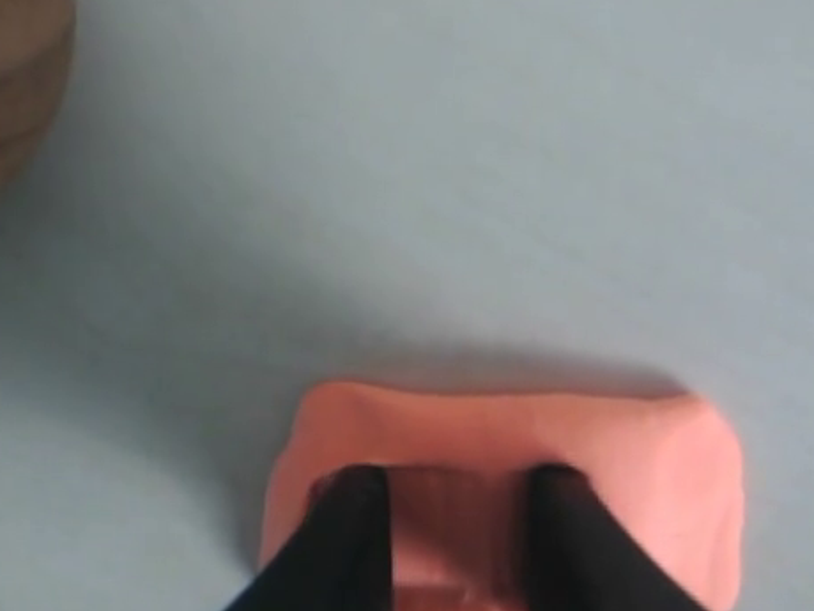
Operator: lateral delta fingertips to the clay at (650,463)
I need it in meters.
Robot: Roughly 0.025 m right.
